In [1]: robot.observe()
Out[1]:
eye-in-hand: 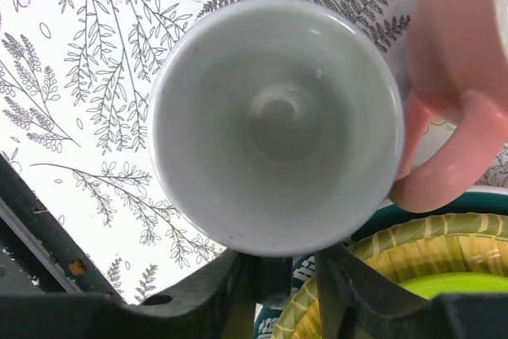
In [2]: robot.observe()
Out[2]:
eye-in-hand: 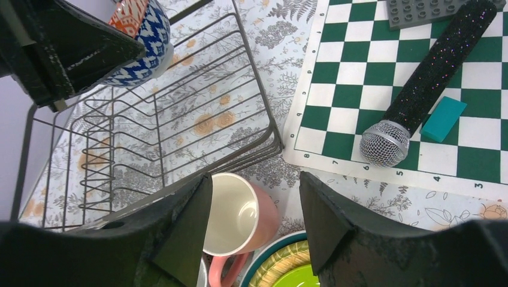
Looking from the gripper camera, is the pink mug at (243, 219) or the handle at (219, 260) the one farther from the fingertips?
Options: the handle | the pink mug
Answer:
the pink mug
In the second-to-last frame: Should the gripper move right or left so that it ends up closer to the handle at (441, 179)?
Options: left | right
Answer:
right
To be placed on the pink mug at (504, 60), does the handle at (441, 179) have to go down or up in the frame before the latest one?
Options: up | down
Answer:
up
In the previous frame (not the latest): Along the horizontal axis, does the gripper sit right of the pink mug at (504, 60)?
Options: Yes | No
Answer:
No
